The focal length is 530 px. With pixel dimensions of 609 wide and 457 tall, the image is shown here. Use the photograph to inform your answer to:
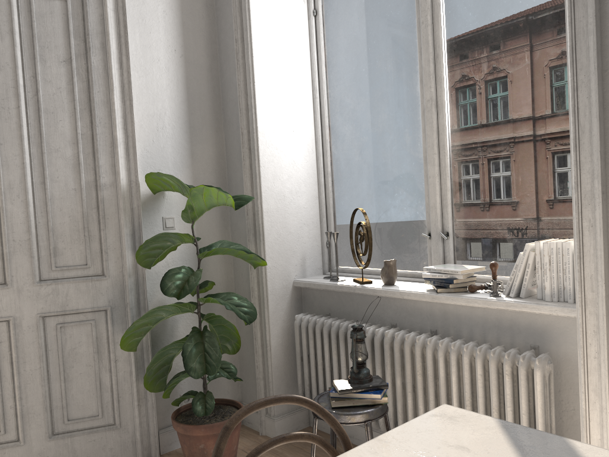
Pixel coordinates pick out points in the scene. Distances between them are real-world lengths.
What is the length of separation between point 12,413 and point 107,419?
0.49 metres

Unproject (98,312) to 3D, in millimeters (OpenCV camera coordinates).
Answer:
(-1156, 443, 2958)

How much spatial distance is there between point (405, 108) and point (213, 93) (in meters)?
1.23

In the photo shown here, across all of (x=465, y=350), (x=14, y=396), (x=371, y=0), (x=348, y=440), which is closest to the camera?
(x=348, y=440)

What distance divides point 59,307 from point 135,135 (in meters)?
1.03

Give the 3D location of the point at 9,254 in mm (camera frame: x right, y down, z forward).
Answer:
(-1566, 113, 2803)

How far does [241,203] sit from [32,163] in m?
1.20

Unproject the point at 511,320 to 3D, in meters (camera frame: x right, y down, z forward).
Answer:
(0.90, 0.38, 2.30)

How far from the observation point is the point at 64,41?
2879mm

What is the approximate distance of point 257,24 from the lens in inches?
123

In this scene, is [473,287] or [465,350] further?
[473,287]

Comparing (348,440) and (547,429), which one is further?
(547,429)

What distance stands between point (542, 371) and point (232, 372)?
1525 mm

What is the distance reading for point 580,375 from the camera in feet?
5.96

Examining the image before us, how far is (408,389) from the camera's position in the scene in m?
2.52

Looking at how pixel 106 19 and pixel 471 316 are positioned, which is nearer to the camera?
pixel 471 316

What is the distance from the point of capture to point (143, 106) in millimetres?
3049

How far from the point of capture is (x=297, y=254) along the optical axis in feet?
10.9

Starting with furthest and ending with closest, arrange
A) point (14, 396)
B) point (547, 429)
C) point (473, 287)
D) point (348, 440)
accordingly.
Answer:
point (14, 396) > point (473, 287) > point (547, 429) > point (348, 440)

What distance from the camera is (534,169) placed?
241 centimetres

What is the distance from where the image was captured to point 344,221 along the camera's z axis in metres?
3.35

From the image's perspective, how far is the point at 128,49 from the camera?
2.95 metres

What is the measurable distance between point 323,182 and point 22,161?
1.74 metres
